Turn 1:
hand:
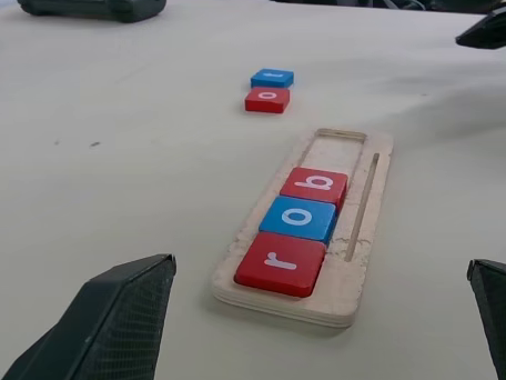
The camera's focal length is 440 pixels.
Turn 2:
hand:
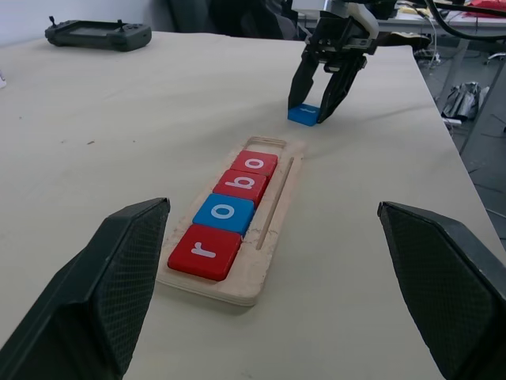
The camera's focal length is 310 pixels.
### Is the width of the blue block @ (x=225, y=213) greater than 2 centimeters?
Yes

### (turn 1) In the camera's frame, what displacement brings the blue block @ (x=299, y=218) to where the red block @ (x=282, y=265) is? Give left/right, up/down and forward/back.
0.8 centimeters to the left, 2.2 centimeters down, 2.7 centimeters back

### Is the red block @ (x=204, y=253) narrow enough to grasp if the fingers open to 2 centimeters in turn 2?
No

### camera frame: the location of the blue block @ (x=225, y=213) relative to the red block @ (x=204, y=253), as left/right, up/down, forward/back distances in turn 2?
1.0 centimeters to the right, 2.1 centimeters up, 2.5 centimeters forward

